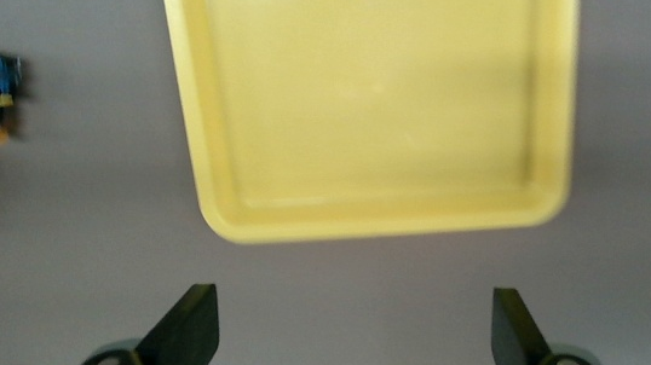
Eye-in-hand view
Q: how far are the fingertips from the tray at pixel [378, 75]? Roughly is fine. Use a full sentence. Right now, the tray is 280 millimetres from the gripper tips.
